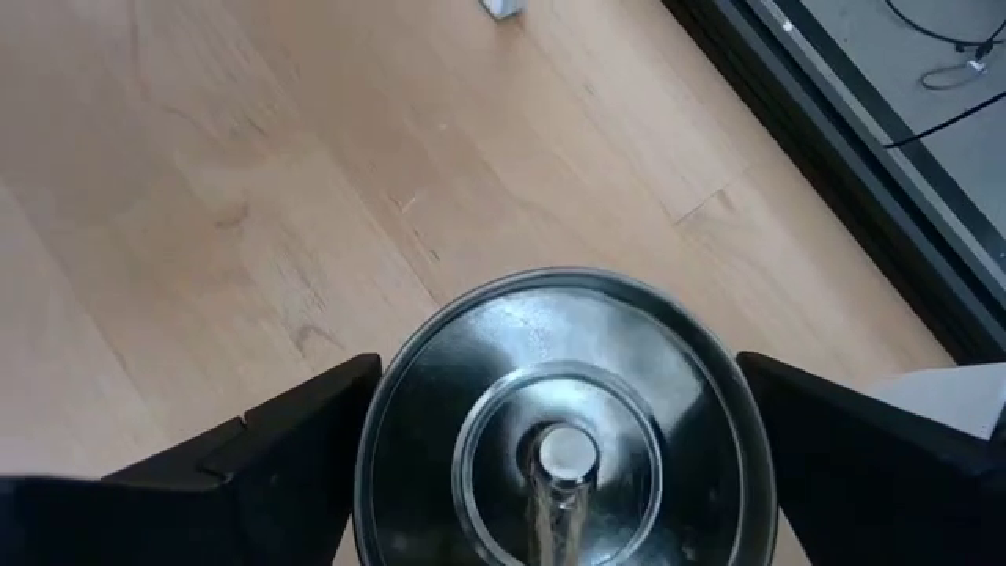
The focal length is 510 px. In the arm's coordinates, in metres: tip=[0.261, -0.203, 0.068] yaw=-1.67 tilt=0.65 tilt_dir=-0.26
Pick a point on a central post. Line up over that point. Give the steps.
Central post: pixel (561, 456)
Where the gripper would land: (556, 374)
Offset right in the picture: about -0.005 m
Offset up in the picture: about -0.017 m
Picture right, in the arm's axes = (cos(yaw), sin(yaw)) = (cos(-1.67), sin(-1.67)) = (-0.099, -0.995)
Picture up, in the arm's axes = (-sin(yaw), cos(yaw)) = (0.995, -0.099)
Move = offset right * picture right + offset up * picture up = -0.005 * (-0.099, -0.995) + (-0.017) * (0.995, -0.099) = (-0.016, 0.007) m
Target = tip + move = (0.261, -0.203) + (-0.016, 0.007) = (0.245, -0.196) m
Distance to move = sqrt((-0.016)^2 + 0.007^2) = 0.017 m
Lined up already (within 0.02 m)? 0.017 < 0.02, so yes
